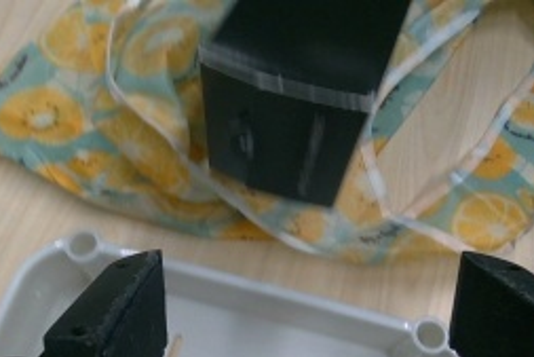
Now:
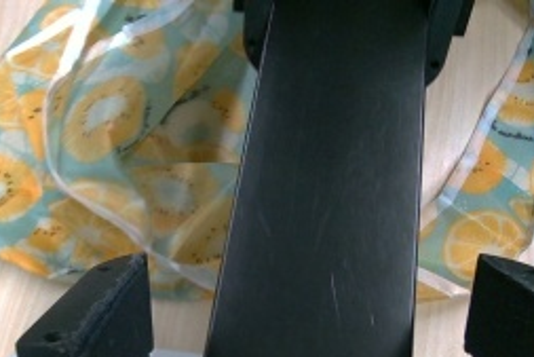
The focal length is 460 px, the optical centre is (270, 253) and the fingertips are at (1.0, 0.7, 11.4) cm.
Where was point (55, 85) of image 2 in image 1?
[122, 16]
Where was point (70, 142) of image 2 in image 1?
[129, 62]
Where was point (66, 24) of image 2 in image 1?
out of view
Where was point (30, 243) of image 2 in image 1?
[68, 167]
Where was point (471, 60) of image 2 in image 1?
[491, 70]
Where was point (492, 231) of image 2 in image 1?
[499, 211]
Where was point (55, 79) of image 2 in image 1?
[123, 10]
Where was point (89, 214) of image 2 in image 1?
[136, 125]
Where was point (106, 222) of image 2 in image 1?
[150, 133]
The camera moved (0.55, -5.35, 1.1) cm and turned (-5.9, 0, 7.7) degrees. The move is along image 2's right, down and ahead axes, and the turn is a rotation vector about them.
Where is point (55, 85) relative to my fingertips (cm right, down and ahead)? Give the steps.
Match in image 1: (122, 16)
Lens distortion: small
Corrected for the turn = (122, 16) rotated by (5.9, 0, -7.7) degrees = (78, -23)
Parallax in y = -23 - 85 = -108 px
Pixels from centre = -23 - 253 = -276 px
Depth = (focal length * move down - pixels from centre * move ahead) / parallax = (460 * (-5.35) - (-276) * 1.1) / (-108) = (-2461 - (-303.6)) / (-108) = -2157.4 / (-108) = 20.0 cm
Right of the camera = (x - centre x) * depth / focal length = (55 - 270) * 20.0 / 460 = -9.3 cm
Down from the camera = (y - centre y) * depth / focal length = (85 - 253) * 20.0 / 460 = -7.3 cm
From the fingertips = (right, down, depth) - fingertips = (-9.3, -7.3, 20.0) - (1.0, 0.7, 11.4) = (-10.3, -8.0, 8.6) cm
Between the fingers? no
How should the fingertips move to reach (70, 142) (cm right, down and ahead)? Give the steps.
Match in image 1: (129, 62)
Lens distortion: small
Corrected for the turn = (129, 62) rotated by (5.9, 0, -7.7) degrees = (93, 26)
Parallax in y = 26 - 142 = -116 px
Pixels from centre = 26 - 253 = -227 px
Depth = (focal length * move down - pixels from centre * move ahead) / parallax = (460 * (-5.35) - (-227) * 1.1) / (-116) = (-2461 - (-249.7)) / (-116) = -2211.3 / (-116) = 19.1 cm
Right of the camera = (x - centre x) * depth / focal length = (70 - 270) * 19.1 / 460 = -8.3 cm
Down from the camera = (y - centre y) * depth / focal length = (142 - 253) * 19.1 / 460 = -4.6 cm
From the fingertips = (right, down, depth) - fingertips = (-8.3, -4.6, 19.1) - (1.0, 0.7, 11.4) = (-9.3, -5.3, 7.7) cm
Between the fingers? no
